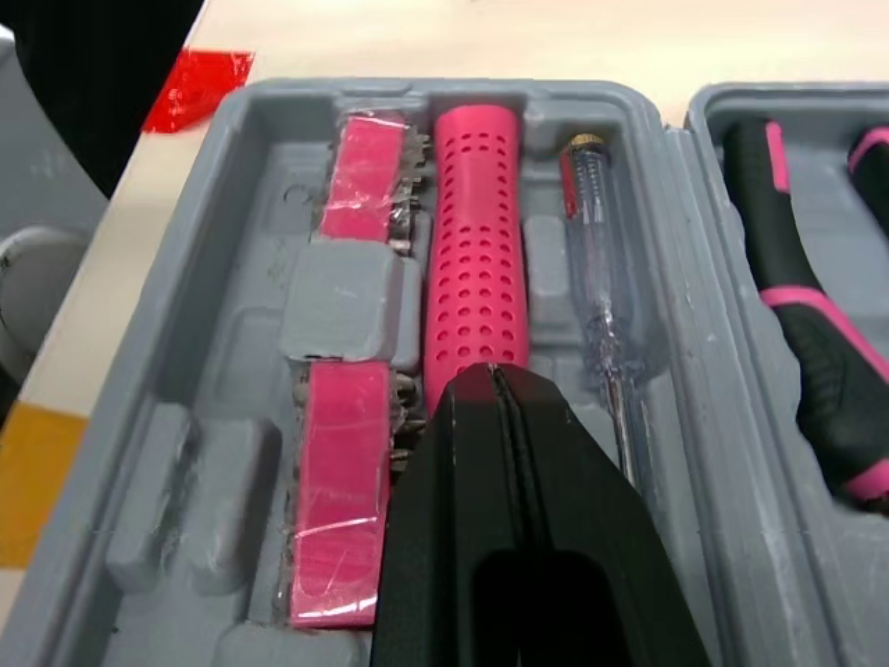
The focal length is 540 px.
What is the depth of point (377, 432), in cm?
10.1
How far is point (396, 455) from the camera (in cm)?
10.2
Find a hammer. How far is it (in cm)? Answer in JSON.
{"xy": [475, 236], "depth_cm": 12.3}
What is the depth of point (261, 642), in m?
0.09
